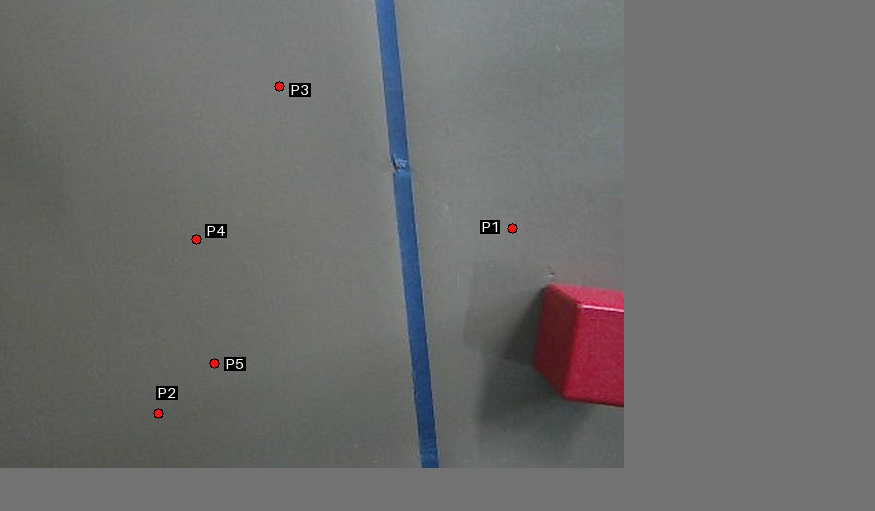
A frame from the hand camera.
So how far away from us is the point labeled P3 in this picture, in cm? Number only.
34.3

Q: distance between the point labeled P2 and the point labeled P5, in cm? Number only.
4.3

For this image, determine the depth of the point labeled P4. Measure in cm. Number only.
35.4

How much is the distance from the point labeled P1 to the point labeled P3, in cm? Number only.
14.9

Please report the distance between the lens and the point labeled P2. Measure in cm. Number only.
36.6

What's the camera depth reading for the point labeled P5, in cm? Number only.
36.2

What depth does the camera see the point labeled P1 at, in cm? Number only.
34.7

